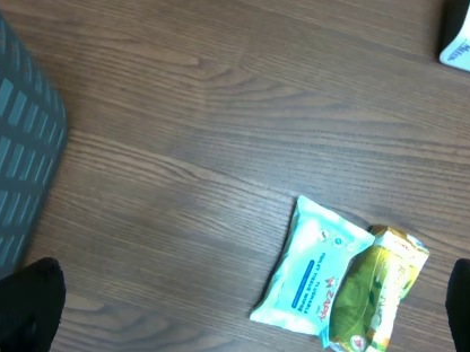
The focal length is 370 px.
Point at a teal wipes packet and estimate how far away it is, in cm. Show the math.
Pixel: (324, 240)
Edge pixels: (291, 329), (337, 214)
Apparent span = sqrt((337 - 291)**2 + (329 - 214)**2) = 124 px
Physical span ~ 12.3 cm
Distance = focal length * physical span / apparent span = 370 * 12.3 / 124 = 36.7 cm
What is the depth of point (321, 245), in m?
0.37
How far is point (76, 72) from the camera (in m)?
0.41
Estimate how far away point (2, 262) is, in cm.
31.4
